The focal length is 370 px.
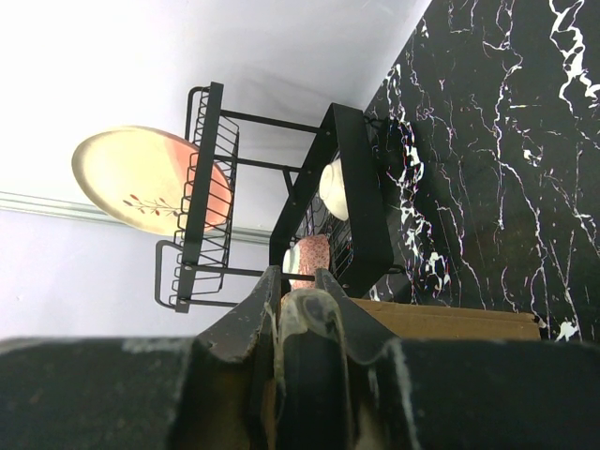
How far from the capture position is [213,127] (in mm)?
453

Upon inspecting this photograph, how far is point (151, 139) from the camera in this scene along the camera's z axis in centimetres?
42.8

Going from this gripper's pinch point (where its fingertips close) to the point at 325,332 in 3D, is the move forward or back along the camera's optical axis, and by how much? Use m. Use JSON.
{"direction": "back", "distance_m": 0.073}

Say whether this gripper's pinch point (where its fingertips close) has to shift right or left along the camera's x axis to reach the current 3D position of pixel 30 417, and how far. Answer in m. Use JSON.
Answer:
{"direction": "left", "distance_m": 0.021}

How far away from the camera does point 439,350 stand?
0.110 feet

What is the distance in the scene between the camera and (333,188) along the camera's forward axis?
1.715ft

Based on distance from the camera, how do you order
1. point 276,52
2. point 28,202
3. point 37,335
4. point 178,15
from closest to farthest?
point 178,15 → point 276,52 → point 37,335 → point 28,202

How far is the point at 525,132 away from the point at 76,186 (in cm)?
85.6

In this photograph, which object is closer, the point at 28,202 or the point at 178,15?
the point at 178,15

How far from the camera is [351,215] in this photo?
0.428m

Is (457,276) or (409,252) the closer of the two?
(457,276)

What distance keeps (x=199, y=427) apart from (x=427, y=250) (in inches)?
14.79

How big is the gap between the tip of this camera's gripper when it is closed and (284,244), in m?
0.718

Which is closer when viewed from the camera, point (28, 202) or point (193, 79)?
point (193, 79)

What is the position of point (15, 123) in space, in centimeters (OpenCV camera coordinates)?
(-51.4, -18.9, 64.8)

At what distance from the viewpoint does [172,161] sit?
1.503 ft

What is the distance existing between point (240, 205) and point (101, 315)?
0.389 meters

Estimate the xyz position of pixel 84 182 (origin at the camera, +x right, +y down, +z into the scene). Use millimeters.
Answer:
(-298, -63, 495)

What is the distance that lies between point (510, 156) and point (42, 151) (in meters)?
0.801

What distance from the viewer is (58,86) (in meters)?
0.581

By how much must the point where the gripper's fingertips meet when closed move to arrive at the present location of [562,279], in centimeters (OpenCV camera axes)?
(17.1, 1.4, 8.8)

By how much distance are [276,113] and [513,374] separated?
25.30 inches

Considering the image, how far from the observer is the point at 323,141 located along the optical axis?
0.610m

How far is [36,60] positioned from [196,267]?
0.431 metres

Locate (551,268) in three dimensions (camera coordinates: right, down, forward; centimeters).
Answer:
(16.8, 2.7, 24.6)

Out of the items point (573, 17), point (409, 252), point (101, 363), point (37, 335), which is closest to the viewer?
point (101, 363)

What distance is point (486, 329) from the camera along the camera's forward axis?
232 millimetres
